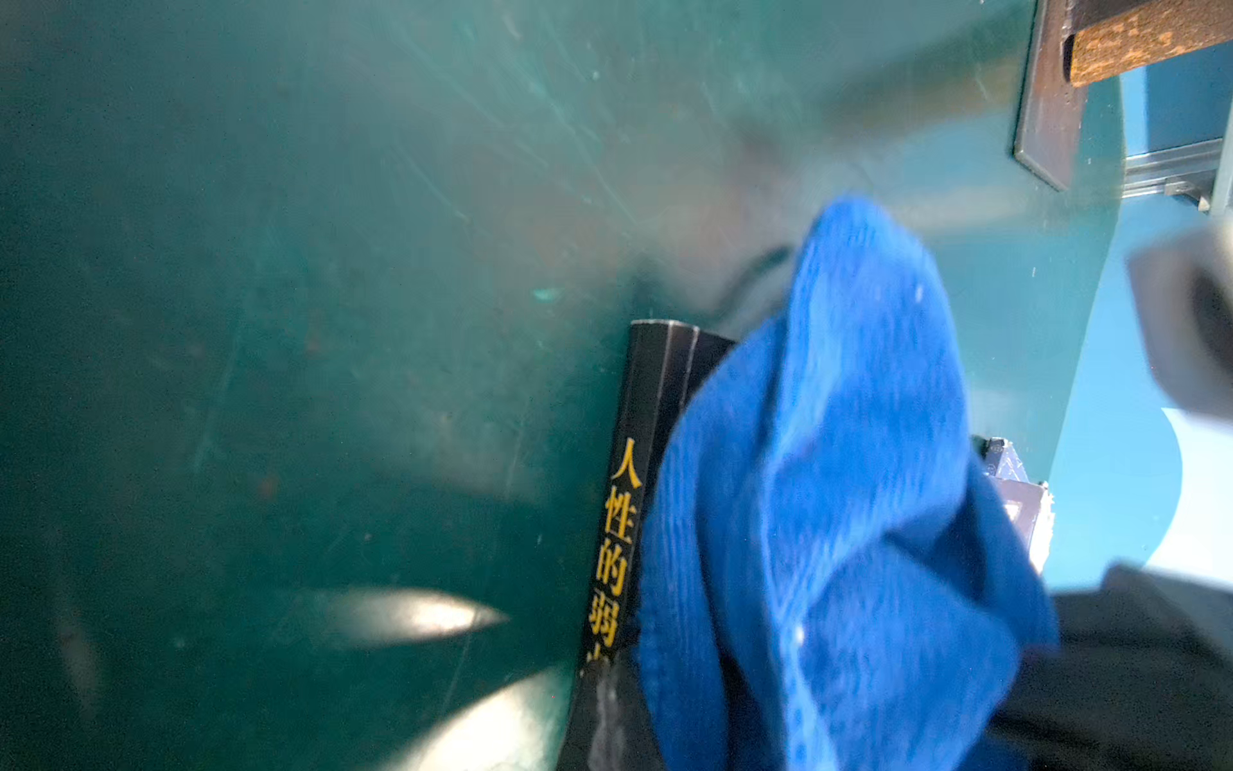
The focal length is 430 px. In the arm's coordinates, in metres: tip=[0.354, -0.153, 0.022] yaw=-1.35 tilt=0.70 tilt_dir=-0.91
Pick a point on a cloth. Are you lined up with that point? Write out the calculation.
Cloth: at (834, 502)
Where the gripper would land, going straight down: (611, 640)
Error right in the image ≈ 0.022 m
Error up in the image ≈ 0.037 m
Image right, in the arm's axes = (cos(yaw), sin(yaw)) = (cos(-1.35), sin(-1.35)) = (0.219, -0.976)
Image up, in the arm's axes = (-sin(yaw), cos(yaw)) = (0.976, 0.219)
Move = error right × image right + error up × image up = 0.022 × (0.219, -0.976) + 0.037 × (0.976, 0.219) = (0.041, -0.013) m
Target = tip + move = (0.354, -0.153) + (0.041, -0.013) = (0.395, -0.166) m
Distance to move = √(0.041² + (-0.013)²) = 0.043 m
Lined up (within 0.02 m)? 0.043 ≥ 0.02, so no
